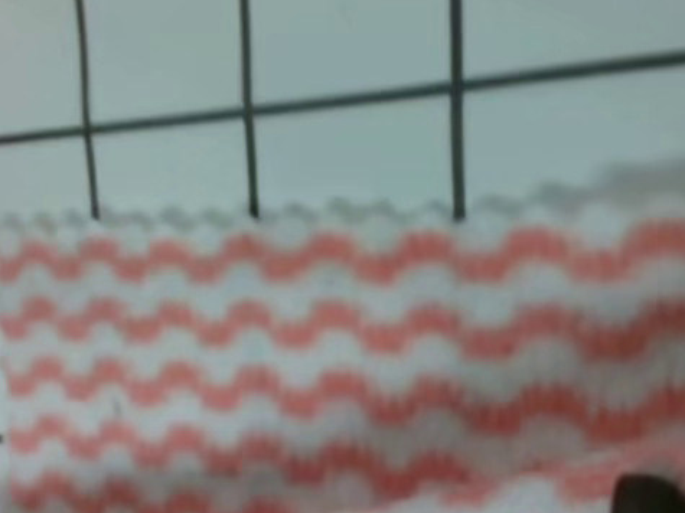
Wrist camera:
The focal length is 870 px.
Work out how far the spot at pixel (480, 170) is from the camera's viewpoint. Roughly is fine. 17 cm
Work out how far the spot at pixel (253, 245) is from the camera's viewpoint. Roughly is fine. 19 cm
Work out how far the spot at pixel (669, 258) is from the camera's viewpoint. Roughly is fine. 15 cm
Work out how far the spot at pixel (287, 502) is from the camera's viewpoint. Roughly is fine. 18 cm
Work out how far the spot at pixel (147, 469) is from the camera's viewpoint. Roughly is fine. 20 cm
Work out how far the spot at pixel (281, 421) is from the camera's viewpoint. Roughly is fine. 18 cm
